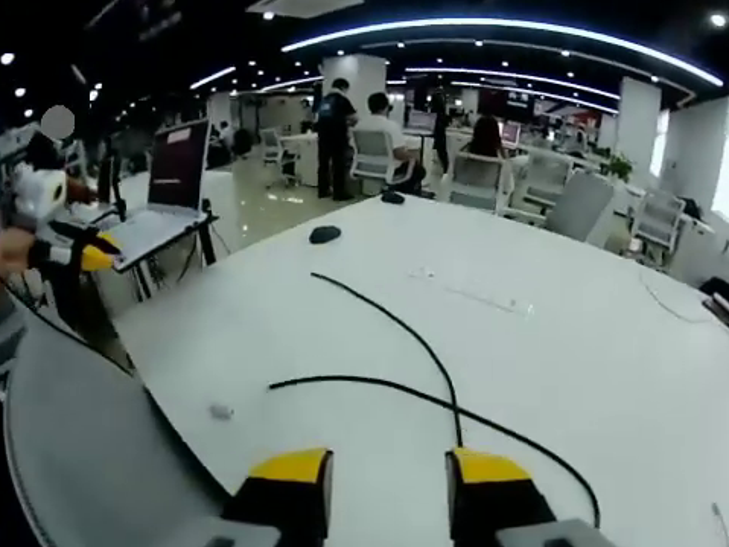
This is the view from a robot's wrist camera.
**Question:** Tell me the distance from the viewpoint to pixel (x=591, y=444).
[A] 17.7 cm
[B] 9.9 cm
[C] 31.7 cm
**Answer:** [C]

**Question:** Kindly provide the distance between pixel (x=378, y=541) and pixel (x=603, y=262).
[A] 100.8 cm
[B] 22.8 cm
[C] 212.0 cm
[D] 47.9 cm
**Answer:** [A]

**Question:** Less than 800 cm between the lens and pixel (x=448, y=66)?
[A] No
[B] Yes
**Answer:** [B]

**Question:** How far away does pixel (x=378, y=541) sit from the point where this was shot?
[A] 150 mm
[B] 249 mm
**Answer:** [B]

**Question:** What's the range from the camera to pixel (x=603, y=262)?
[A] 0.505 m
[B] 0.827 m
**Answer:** [B]

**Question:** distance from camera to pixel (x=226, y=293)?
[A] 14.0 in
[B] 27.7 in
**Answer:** [B]

